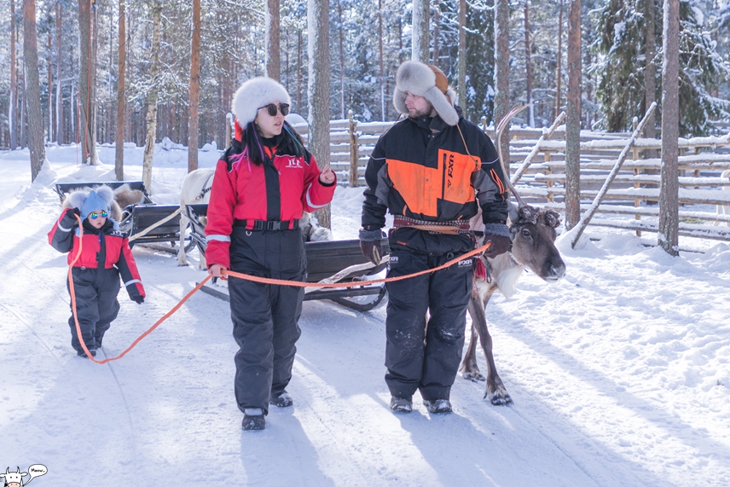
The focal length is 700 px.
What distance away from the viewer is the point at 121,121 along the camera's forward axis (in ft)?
72.0

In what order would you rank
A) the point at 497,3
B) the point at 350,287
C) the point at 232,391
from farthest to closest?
the point at 497,3 → the point at 350,287 → the point at 232,391

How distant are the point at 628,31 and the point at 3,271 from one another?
53.8 ft

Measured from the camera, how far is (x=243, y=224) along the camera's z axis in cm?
434

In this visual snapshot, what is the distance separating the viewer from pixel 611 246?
1097 centimetres

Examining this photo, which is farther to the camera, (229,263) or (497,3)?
(497,3)

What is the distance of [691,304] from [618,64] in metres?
13.6

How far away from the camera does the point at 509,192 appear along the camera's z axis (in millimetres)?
5350

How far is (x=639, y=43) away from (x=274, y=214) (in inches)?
676

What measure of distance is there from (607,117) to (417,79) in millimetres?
17300

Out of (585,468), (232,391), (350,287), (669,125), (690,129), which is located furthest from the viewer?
(690,129)

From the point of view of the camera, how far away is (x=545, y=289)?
27.6 ft

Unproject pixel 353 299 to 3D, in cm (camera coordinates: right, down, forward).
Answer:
(-12, 62, 787)

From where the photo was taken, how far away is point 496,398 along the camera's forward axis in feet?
15.5

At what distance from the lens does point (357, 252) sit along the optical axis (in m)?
6.75

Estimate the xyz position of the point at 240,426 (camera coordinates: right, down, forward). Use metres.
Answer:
(-0.74, 1.10, 4.37)

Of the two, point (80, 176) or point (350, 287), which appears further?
point (80, 176)

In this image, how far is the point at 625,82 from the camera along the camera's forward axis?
62.7 ft

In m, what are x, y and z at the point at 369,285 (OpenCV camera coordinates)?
(0.05, 0.38, 6.46)

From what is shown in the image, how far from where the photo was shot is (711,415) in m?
4.58

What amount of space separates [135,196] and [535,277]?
18.3ft

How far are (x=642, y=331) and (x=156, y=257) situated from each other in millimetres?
7281
